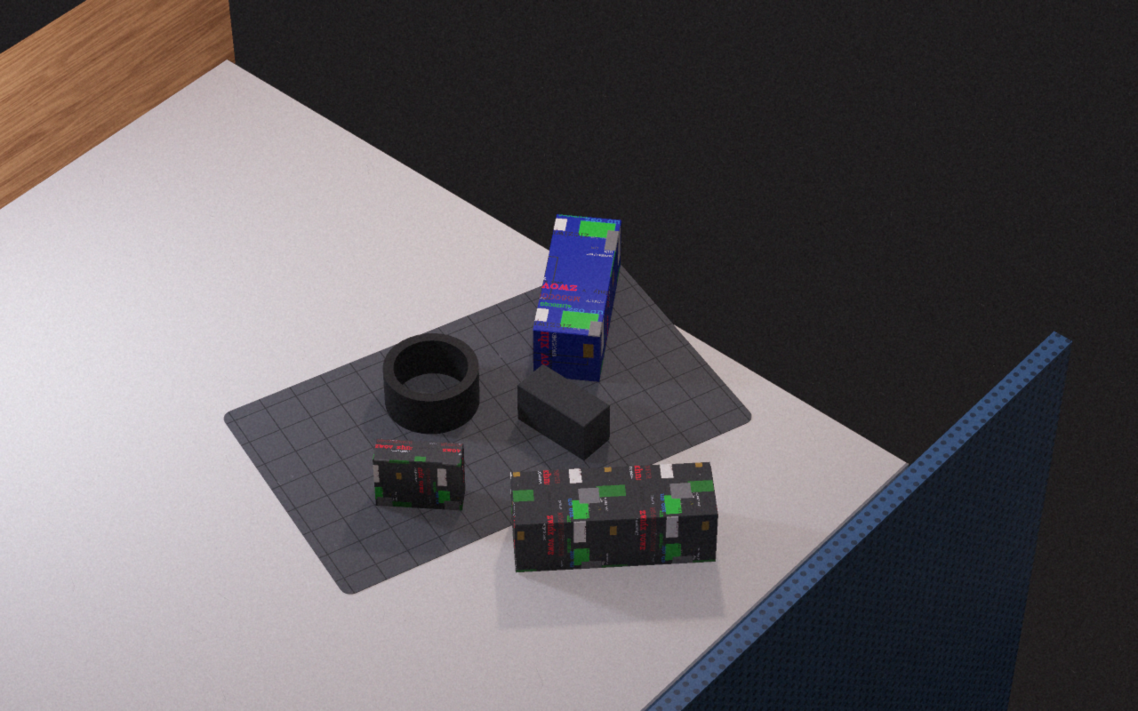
- closer to camera (the spot at pixel (675, 316) vs the box at (419, 474)): The box at (419, 474).
- depth to the spot at pixel (350, 275): 10.0 feet.
- the spot at pixel (1036, 287) depth from viewpoint: 13.4 feet.
- the spot at pixel (302, 280) z-depth: 9.9 feet.
- the spot at pixel (598, 590) z-depth: 8.9 feet.
